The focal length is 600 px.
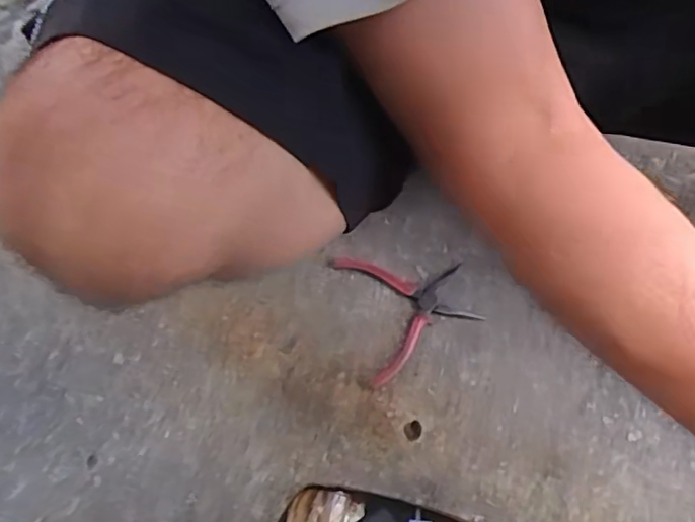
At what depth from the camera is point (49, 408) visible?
54.7 cm

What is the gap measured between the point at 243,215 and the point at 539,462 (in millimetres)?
419

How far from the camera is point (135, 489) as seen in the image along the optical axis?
522mm

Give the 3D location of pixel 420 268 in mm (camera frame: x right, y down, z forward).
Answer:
(76, 7, 616)

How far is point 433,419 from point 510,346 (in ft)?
0.345

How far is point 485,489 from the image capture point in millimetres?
524

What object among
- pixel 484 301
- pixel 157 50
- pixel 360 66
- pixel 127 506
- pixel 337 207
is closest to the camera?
pixel 157 50

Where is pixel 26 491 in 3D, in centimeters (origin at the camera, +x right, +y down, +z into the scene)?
(-27.5, 19.7, 51.4)

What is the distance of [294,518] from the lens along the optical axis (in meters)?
0.484

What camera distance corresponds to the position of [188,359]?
0.571m

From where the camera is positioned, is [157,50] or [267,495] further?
[267,495]

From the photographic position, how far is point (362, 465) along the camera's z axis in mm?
531

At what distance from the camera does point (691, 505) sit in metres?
0.523

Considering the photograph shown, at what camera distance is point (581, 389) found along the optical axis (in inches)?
22.19

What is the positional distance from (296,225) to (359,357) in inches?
13.19

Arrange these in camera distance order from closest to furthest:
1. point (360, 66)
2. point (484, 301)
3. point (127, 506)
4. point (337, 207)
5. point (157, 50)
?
point (157, 50) < point (360, 66) < point (337, 207) < point (127, 506) < point (484, 301)

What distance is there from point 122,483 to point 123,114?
16.51 inches

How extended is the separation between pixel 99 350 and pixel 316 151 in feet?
1.358

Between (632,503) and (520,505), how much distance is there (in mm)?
99

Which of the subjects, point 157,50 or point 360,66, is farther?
point 360,66

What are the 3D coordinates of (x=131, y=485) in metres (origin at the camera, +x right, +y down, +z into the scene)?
(-0.189, 0.196, 0.523)

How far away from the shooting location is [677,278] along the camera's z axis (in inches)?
10.54

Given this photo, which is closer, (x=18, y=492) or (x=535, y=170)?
(x=535, y=170)
